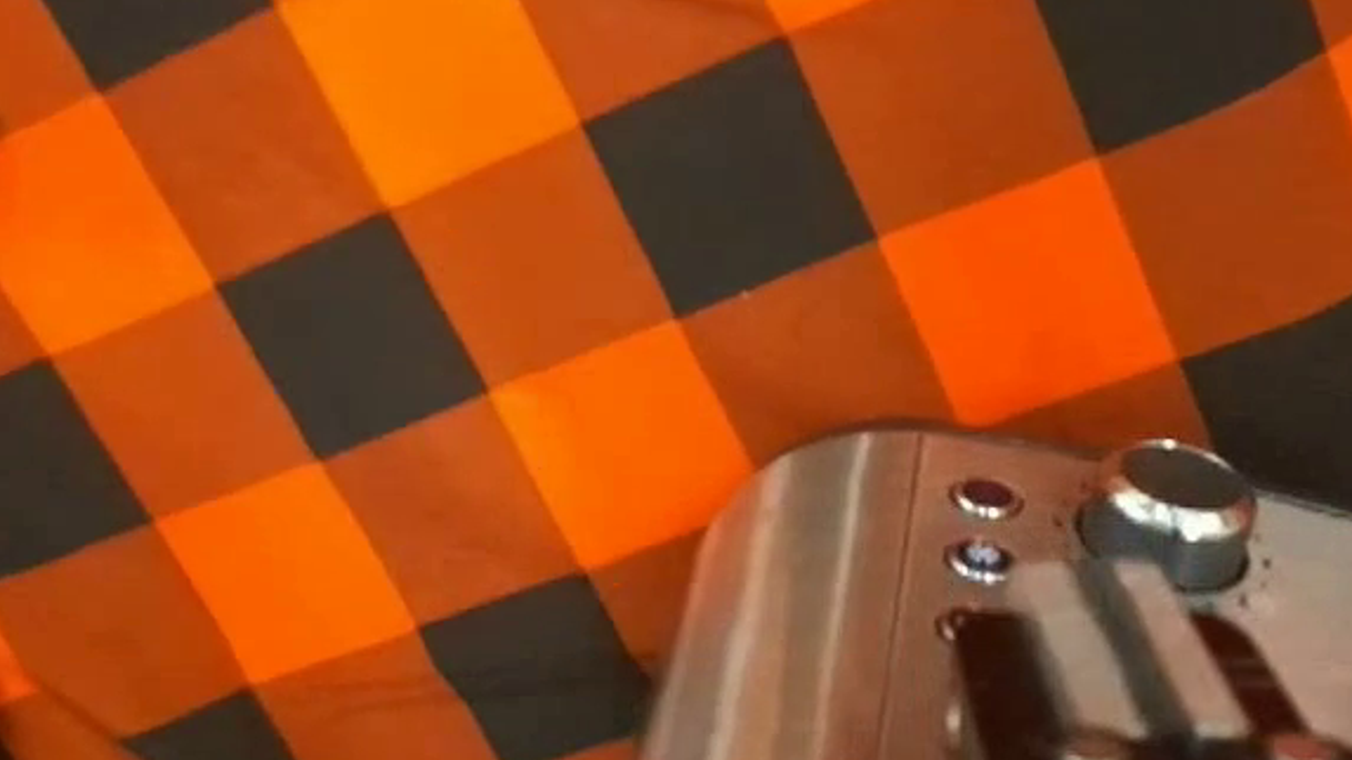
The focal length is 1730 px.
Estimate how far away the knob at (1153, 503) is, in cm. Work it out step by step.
Physical size ≈ 2.3 cm
Opposite edges: (1104, 482), (1245, 542)
Size in the image = √((1245 − 1104)² + (542 − 482)²) = 153 px
Distance = focal length × physical size / size in the image = 1730 × 2.3 / 153 = 26.0 cm
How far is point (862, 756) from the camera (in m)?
0.229
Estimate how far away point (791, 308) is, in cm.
31.7
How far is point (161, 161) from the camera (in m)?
0.326
